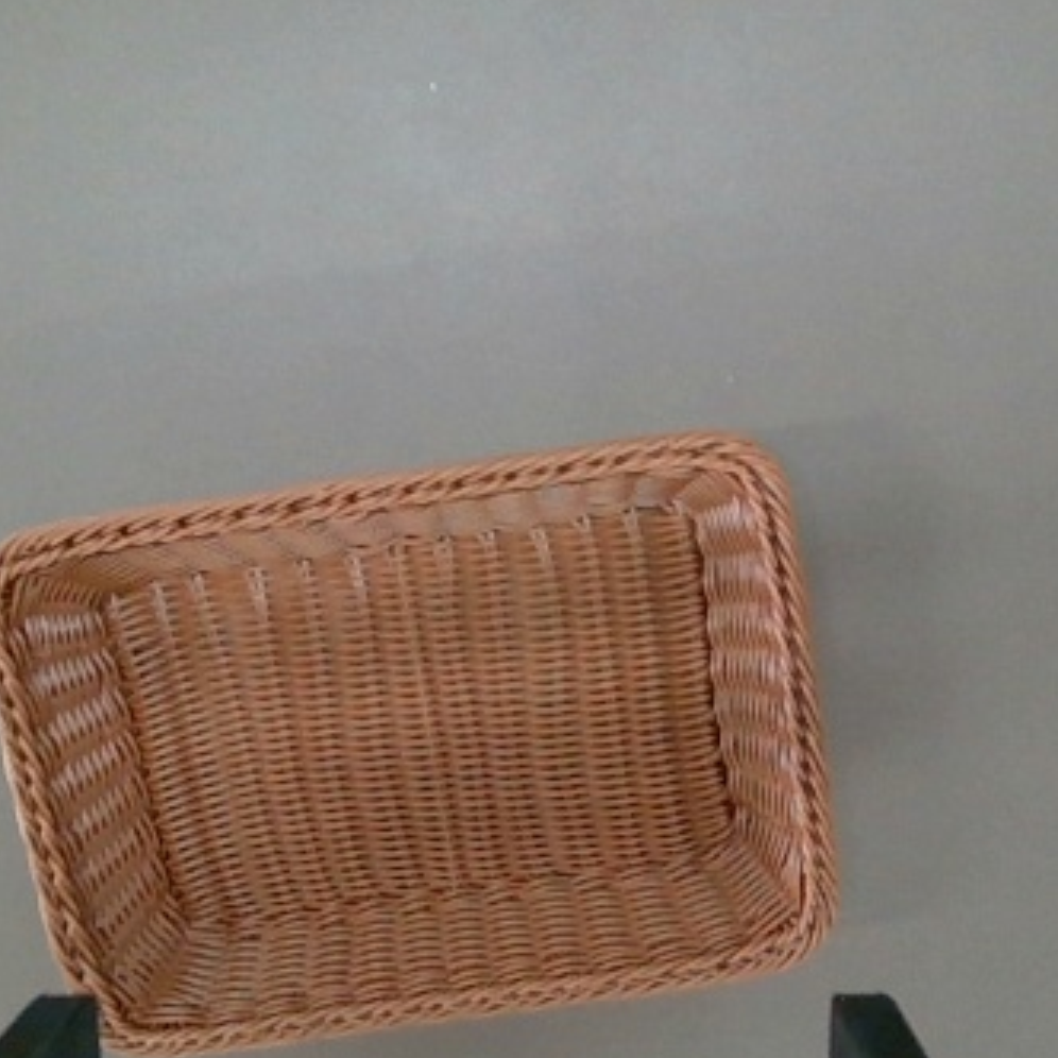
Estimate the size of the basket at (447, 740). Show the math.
Actual size ≈ 34.2 cm
Edge pixels: (16, 804), (815, 692)
Apparent size = √((815 − 16)² + (804 − 692)²) = 807 px
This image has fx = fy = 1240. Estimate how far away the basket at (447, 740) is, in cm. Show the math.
Distance from the camera = focal length × actual size / apparent size = 1240 × 34.2 / 807 = 52.6 cm
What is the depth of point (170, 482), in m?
0.563
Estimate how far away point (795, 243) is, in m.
0.550
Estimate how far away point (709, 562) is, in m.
0.559
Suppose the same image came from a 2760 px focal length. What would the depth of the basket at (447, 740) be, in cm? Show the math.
Distance from the camera = focal length × actual size / apparent size = 2760 × 34.2 / 807 = 117.0 cm
